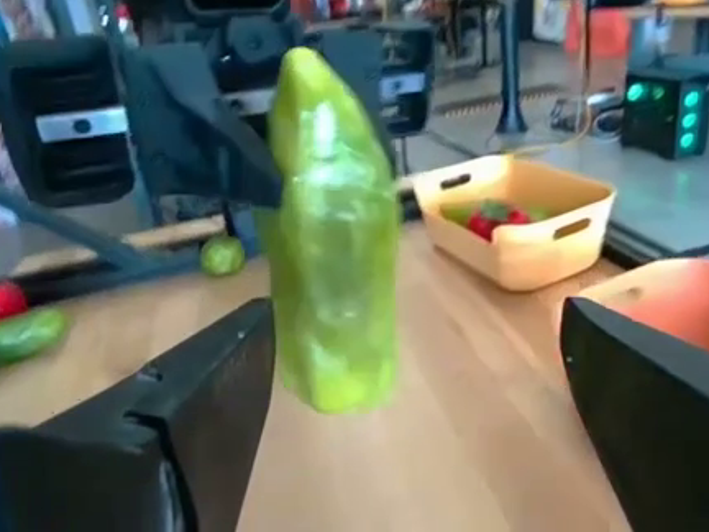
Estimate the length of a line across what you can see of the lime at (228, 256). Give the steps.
Real span: about 5.2 cm
Edges: (201, 256), (243, 256)
Apparent span = 243 - 201 = 42 px
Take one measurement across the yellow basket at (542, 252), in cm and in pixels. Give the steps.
Real span: about 21.7 cm
Edges: (417, 200), (600, 245)
Apparent span = sqrt((600 - 417)^2 + (245 - 200)^2) = 188 px
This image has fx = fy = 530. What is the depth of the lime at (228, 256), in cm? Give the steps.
Depth = focal length * real span / apparent span = 530 * 5.2 / 42 = 65.6 cm
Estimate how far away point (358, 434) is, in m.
0.383
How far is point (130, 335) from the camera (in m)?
0.556
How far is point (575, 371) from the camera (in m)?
0.100
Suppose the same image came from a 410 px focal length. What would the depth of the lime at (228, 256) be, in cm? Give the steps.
Depth = focal length * real span / apparent span = 410 * 5.2 / 42 = 50.8 cm
